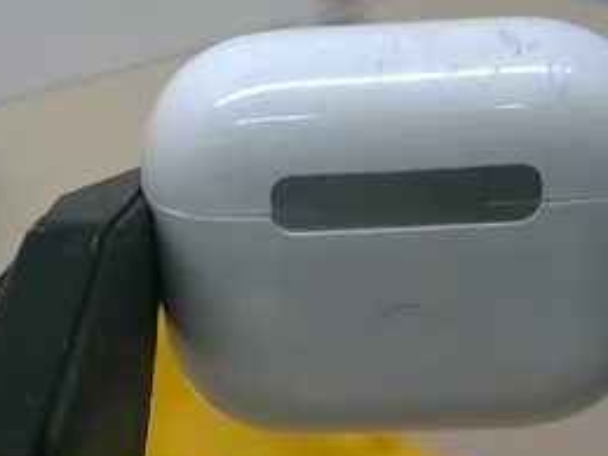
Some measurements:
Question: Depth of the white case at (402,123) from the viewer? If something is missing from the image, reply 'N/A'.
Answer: From the viewpoint of this photo, the white case at (402,123) is 82 millimetres away.

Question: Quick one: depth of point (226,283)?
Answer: Point (226,283) has a depth from the camera of 88 millimetres.

